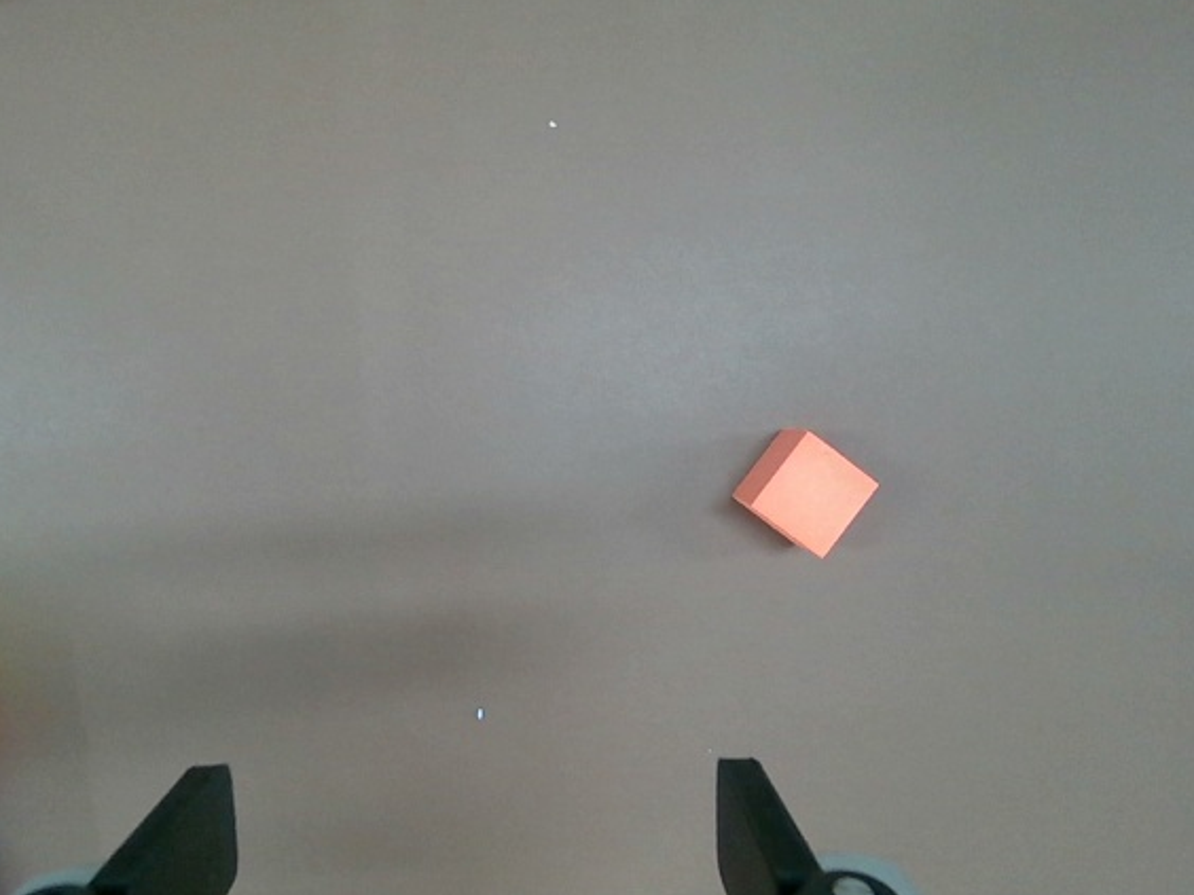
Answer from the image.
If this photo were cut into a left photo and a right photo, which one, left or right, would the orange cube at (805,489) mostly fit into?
right
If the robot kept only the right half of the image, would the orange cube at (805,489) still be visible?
yes
